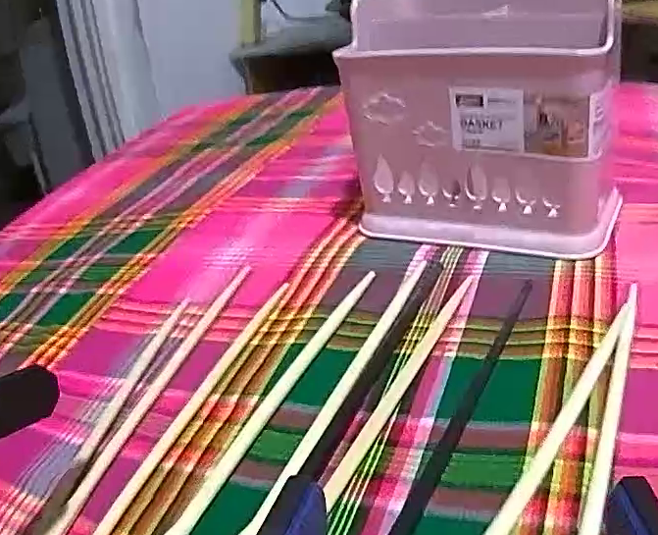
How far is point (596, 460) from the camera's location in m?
0.18

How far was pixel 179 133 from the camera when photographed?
68.3cm

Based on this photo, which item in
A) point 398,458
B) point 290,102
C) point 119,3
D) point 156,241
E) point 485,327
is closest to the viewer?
point 398,458

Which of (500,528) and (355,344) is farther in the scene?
(355,344)

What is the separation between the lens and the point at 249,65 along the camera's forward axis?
1459 millimetres

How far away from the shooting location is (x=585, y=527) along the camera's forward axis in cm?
15.7

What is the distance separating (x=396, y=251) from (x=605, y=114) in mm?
133

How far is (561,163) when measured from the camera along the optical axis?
274 millimetres

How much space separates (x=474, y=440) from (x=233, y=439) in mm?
93

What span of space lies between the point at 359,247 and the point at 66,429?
7.25 inches

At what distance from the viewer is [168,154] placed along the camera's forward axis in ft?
2.00

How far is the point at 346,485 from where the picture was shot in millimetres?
196

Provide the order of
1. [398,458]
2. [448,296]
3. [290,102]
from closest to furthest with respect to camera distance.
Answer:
[398,458] → [448,296] → [290,102]

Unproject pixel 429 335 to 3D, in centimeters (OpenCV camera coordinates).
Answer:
(4.3, 2.9, 25.9)

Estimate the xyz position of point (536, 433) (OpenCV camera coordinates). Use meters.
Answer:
(0.071, 0.057, 0.195)

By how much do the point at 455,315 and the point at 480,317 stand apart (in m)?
0.01

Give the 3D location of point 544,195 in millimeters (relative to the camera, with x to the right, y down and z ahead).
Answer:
(106, -37, 288)

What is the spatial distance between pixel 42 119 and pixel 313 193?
1802 mm

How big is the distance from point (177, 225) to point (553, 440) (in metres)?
0.32

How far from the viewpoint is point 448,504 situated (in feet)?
0.59

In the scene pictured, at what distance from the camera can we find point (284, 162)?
0.50 m

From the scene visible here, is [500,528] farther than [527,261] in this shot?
No

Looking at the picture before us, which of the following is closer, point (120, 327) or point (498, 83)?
point (498, 83)
